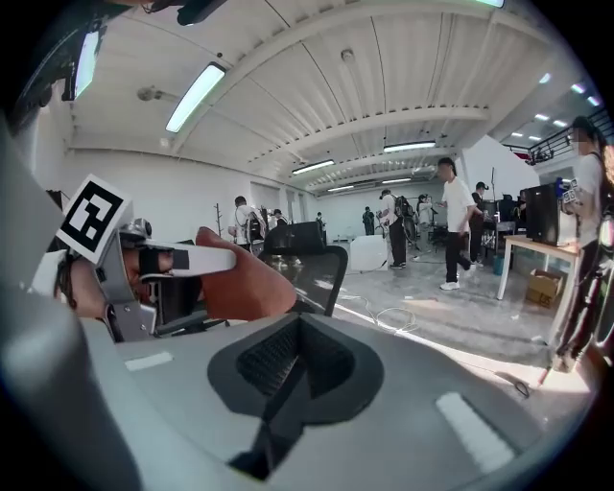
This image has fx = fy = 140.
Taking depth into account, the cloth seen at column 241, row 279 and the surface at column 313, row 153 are 4.19 meters apart.
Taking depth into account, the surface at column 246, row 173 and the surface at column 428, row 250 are 5.81 meters apart.
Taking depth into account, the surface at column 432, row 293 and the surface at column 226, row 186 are 4.63 meters apart.
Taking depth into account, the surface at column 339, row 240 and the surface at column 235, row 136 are 4.68 meters apart.
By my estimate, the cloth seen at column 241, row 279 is 0.16 meters from the camera.
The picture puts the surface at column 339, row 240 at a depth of 5.55 meters.
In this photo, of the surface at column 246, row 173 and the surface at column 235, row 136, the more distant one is the surface at column 246, row 173.
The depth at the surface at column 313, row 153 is 3.56 meters.
